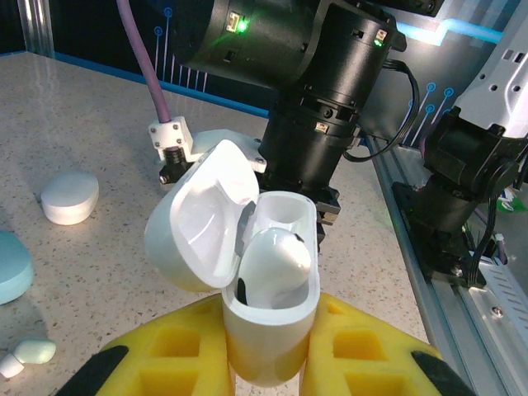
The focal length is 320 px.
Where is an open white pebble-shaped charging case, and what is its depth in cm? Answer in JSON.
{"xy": [266, 334], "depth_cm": 6.2}
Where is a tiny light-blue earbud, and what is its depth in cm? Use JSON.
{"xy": [33, 351], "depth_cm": 18.4}
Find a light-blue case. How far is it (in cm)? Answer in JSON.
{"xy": [10, 268], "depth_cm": 21.1}
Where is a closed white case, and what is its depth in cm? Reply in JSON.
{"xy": [70, 198], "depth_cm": 27.9}
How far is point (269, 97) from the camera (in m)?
0.69
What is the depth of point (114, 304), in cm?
23.4
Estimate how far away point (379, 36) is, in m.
0.18
